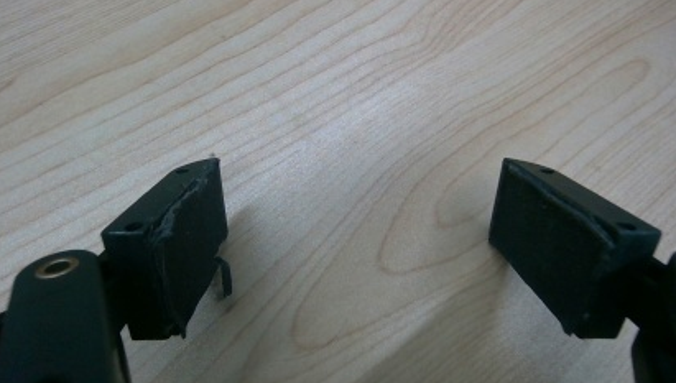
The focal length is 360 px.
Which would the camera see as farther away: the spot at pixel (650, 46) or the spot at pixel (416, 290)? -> spot at pixel (650, 46)
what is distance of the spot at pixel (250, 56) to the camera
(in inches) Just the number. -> 5.1
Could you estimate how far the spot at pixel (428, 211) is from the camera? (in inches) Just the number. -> 4.1
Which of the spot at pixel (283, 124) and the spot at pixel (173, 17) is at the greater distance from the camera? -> spot at pixel (173, 17)
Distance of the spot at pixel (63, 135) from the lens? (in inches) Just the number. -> 4.5
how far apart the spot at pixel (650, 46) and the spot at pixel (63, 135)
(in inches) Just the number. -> 8.3
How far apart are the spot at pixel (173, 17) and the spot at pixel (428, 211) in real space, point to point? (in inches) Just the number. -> 4.8
